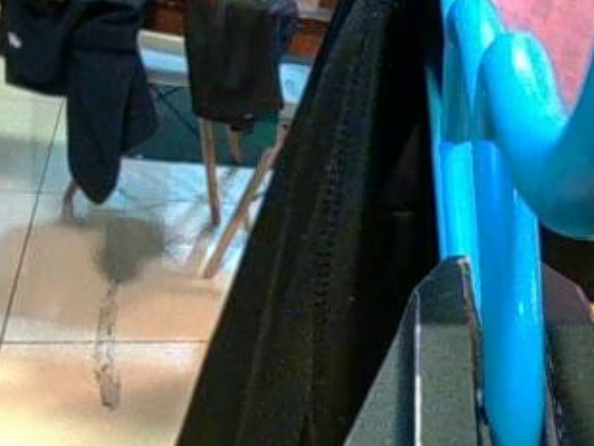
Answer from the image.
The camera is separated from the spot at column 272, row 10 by 126.3 centimeters.
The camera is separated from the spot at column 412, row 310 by 8.5 centimeters.
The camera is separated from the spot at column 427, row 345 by 7.8 centimeters.
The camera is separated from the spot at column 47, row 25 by 120.0 centimeters.
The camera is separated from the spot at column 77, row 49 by 121.9 centimeters.
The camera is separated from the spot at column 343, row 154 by 14.1 centimeters.
